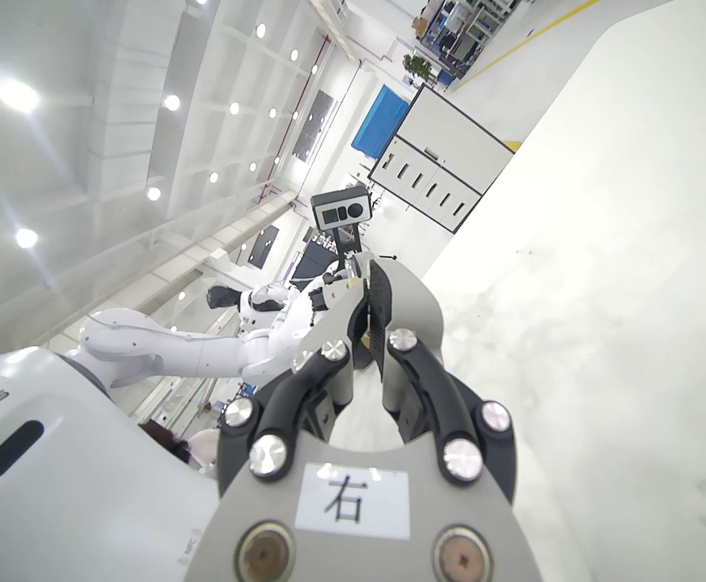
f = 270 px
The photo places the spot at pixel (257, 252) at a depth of 19.3 feet.
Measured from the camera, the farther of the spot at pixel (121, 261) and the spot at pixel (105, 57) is the spot at pixel (121, 261).
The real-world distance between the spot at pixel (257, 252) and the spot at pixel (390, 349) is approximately 20.4 feet.
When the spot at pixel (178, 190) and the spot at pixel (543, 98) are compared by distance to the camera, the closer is the spot at pixel (543, 98).
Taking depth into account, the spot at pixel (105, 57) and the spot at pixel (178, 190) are 6.5 feet apart.
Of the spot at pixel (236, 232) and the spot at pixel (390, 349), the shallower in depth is the spot at pixel (390, 349).
